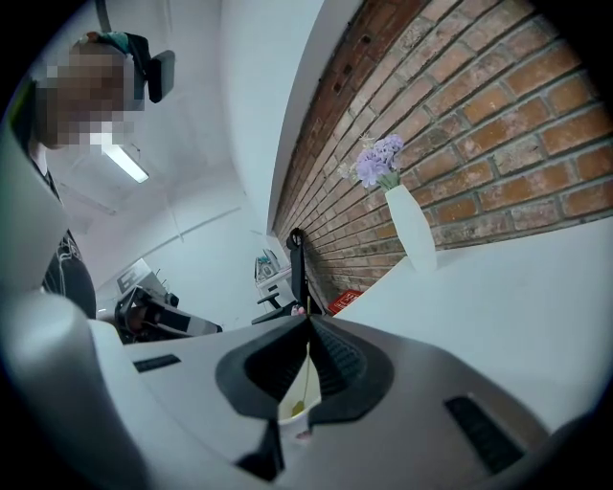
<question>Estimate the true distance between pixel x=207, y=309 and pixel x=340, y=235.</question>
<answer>Roughly 2.54 m.</answer>
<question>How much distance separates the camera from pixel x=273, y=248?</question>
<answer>Roughly 2.57 m.</answer>
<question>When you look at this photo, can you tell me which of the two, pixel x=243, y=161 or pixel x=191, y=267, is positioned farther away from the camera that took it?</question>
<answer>Pixel x=191, y=267.</answer>
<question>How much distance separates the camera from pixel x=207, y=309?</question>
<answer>Roughly 2.06 m.</answer>
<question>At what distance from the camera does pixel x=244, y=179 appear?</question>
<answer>Roughly 2.12 m.</answer>
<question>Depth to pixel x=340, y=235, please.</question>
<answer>Roughly 0.79 m.</answer>
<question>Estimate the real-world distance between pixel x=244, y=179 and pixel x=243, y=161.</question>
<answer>Roughly 0.55 m.</answer>
